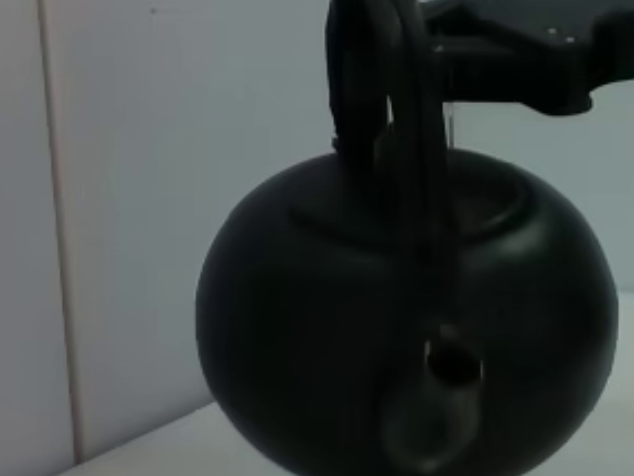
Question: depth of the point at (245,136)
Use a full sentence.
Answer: The point at (245,136) sits 29.3 inches from the camera.

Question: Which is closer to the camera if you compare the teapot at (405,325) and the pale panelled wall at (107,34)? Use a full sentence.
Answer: Comparing the teapot at (405,325) with the pale panelled wall at (107,34), the nearer to the camera is the teapot.

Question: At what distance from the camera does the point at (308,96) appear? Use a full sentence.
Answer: The camera is separated from the point at (308,96) by 31.4 inches.

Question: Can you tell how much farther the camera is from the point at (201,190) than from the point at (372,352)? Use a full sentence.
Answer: The depth gap between the point at (372,352) and the farther point at (201,190) is 14.3 inches.

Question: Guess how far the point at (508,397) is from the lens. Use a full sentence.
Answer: The point at (508,397) sits 14.0 inches from the camera.

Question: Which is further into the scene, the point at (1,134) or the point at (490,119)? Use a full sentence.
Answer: Of the pair the point at (1,134) and the point at (490,119), the one farther out is the point at (490,119).

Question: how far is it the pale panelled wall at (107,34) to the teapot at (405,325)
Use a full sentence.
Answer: Taking depth into account, the pale panelled wall at (107,34) and the teapot at (405,325) are 13.5 inches apart.

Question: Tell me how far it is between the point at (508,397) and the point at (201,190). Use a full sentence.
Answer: The point at (508,397) and the point at (201,190) sit about 15.0 inches from each other.

